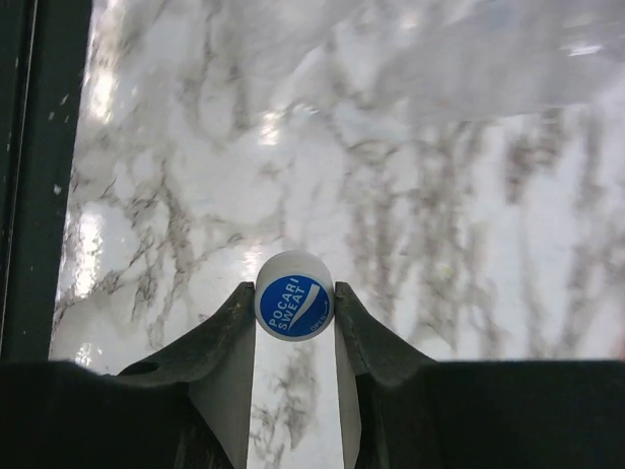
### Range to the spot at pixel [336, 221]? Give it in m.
0.343 meters

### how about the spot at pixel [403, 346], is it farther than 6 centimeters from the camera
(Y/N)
Y

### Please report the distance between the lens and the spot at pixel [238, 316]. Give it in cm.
10.9 centimeters

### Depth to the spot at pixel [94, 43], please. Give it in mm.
276 millimeters

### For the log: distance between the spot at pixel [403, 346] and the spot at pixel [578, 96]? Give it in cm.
42.2 centimeters

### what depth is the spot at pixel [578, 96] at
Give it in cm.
39.2 centimeters

